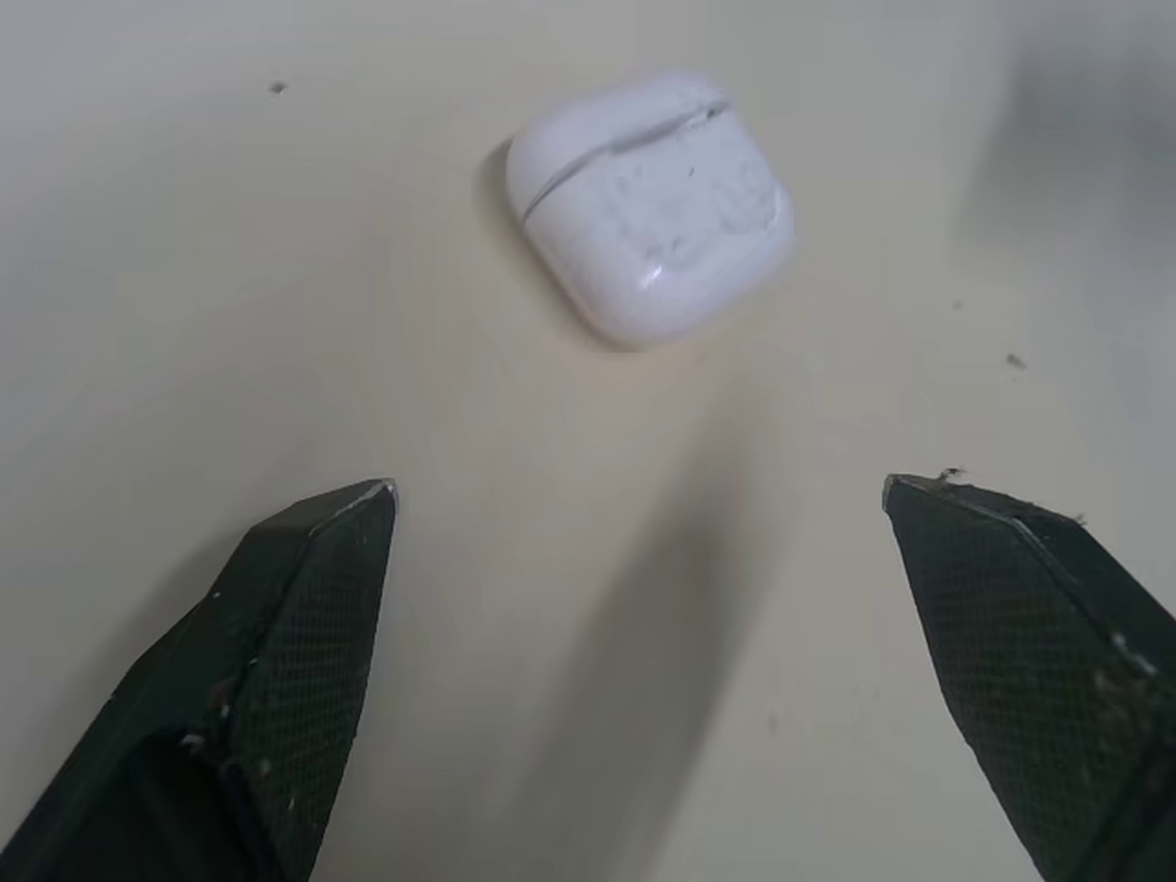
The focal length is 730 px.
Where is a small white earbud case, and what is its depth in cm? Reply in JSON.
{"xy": [647, 197], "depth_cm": 12.3}
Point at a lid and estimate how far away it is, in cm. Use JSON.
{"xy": [621, 114], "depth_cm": 12.6}
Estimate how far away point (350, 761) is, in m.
0.091
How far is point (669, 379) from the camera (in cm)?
13.7
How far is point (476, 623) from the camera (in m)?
0.107
